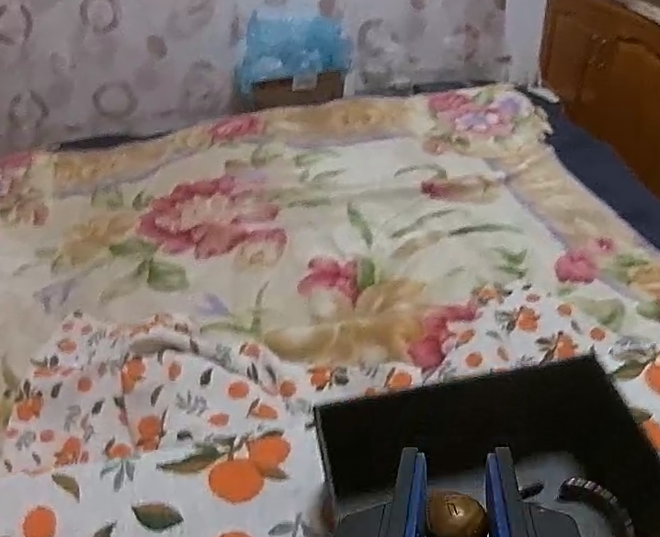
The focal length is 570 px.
The estimated depth of the point at (125, 410) from the camera is 55.2 cm.
The point at (94, 28) lies at a distance from the point at (244, 332) of about 146.6 cm.
Comparing the point at (244, 332) and the point at (90, 24), the more distant object is the point at (90, 24).
The scene depth at the point at (636, 498) is 19.7 cm.
The estimated depth of the point at (5, 207) from the camera is 104.3 cm.
Along the camera's viewing axis, the point at (94, 252) is 94.3 cm out.
The depth of the point at (94, 28) is 167.2 cm.
